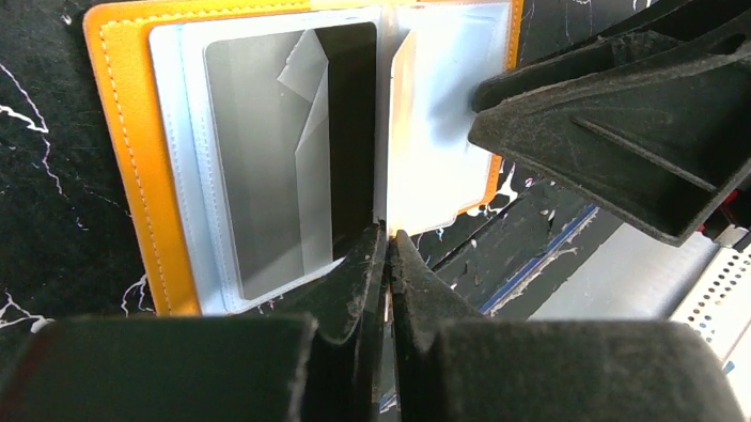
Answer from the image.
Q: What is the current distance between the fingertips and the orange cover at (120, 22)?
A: 3.6 inches in a straight line.
